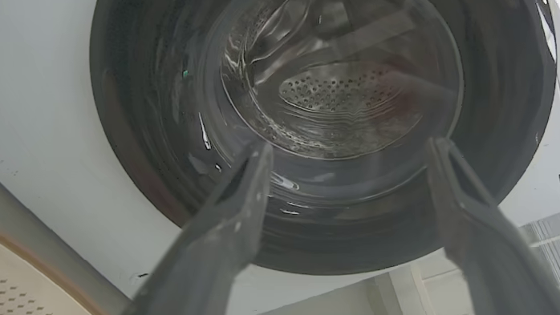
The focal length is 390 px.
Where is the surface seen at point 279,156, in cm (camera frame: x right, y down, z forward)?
(0.0, -0.2, 56.3)

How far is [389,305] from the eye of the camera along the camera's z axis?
1.88m

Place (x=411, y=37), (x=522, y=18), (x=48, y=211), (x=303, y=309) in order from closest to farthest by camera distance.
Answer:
1. (x=522, y=18)
2. (x=411, y=37)
3. (x=48, y=211)
4. (x=303, y=309)

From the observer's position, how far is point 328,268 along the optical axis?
0.55m

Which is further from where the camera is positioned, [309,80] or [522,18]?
[309,80]

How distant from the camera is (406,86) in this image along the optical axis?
0.47 meters

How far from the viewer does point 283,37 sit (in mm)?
479

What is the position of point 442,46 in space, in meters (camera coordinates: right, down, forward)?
(0.182, -0.127, 0.416)

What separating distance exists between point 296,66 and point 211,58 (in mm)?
102

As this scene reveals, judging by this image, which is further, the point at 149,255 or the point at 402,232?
the point at 149,255

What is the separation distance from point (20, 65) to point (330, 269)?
0.45 m

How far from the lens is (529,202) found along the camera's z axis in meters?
0.50

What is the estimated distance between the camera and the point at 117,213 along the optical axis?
60.1 centimetres

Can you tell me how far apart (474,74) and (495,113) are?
0.05m

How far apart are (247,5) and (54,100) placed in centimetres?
25.7

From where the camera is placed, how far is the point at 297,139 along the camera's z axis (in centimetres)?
56.3

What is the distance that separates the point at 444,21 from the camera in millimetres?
389

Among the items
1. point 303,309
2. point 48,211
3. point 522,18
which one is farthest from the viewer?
point 303,309

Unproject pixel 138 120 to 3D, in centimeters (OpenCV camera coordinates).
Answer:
(-15.5, -4.2, 47.4)

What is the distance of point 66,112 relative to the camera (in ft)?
1.70

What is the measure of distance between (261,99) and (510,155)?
1.058 ft

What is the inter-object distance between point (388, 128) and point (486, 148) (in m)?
0.13

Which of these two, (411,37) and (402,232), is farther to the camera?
(402,232)
